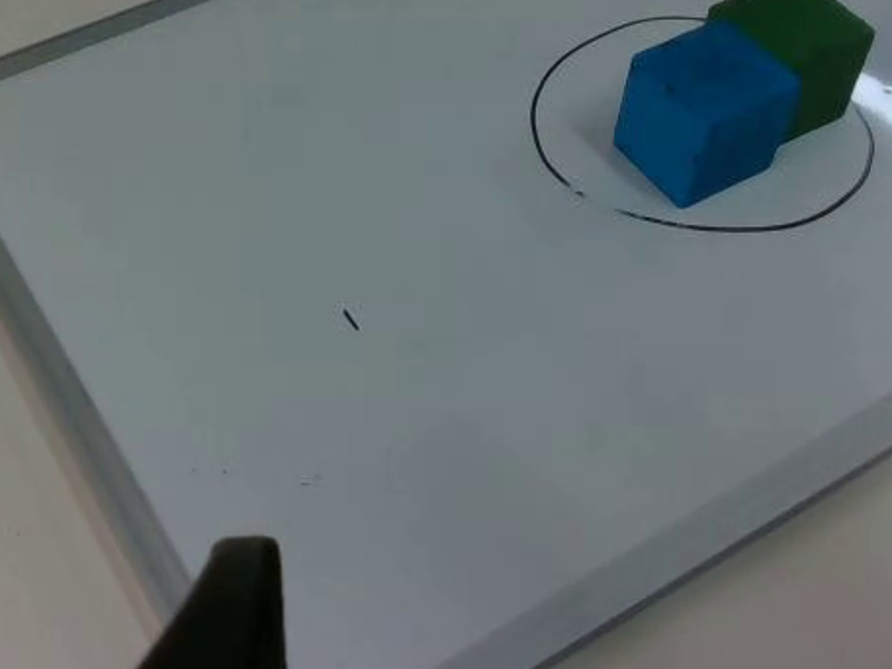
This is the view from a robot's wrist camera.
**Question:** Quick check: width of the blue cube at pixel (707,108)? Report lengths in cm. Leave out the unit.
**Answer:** 7.4

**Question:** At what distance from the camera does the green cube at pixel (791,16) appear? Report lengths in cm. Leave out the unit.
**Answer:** 51.5

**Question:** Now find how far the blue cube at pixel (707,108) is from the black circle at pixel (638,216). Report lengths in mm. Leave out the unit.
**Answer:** 55

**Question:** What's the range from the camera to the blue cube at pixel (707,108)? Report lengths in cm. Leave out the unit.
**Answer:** 48.3

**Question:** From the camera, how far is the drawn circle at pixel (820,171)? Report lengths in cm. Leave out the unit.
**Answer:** 52.6

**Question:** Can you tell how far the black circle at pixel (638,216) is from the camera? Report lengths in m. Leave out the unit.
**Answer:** 0.515

